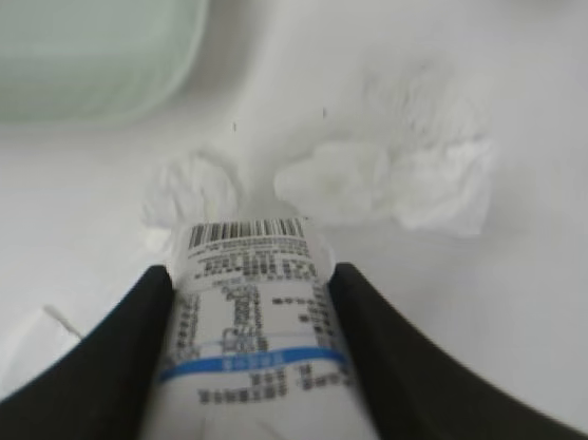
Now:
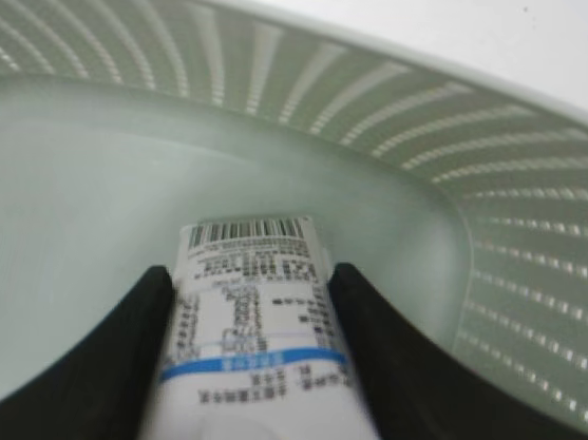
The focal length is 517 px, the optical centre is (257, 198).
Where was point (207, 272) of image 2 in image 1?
moved
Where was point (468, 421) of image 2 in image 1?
on the gripper
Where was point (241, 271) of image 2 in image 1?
moved
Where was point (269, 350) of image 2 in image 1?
moved
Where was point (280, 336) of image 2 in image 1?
moved
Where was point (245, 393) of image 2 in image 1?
moved
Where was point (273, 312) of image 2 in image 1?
moved
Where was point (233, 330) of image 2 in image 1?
moved
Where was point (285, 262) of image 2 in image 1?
moved
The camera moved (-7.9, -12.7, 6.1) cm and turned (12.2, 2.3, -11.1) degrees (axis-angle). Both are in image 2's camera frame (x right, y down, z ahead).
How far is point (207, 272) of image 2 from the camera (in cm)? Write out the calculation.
In image 1: it moved, so can't triangulate
Depth by eye: about 11.0 cm
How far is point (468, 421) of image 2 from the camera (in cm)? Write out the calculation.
In image 1: it moves with the camera, so can't triangulate
Depth by eye: about 6.3 cm
